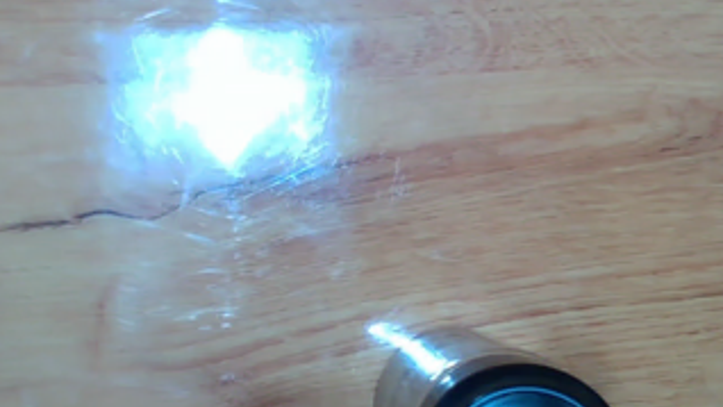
the camera and pixel x=567, y=244 less than 90 cm apart? Format: JSON
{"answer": true}

the camera and pixel x=421, y=89 less than 30 cm apart? Format: JSON
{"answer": false}

the camera and pixel x=26, y=180 less than 30 cm apart? Format: JSON
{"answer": false}

the camera and pixel x=3, y=330 less than 98 cm apart? Format: JSON
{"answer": true}

the camera and pixel x=665, y=223 less than 90 cm apart? Format: JSON
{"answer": true}

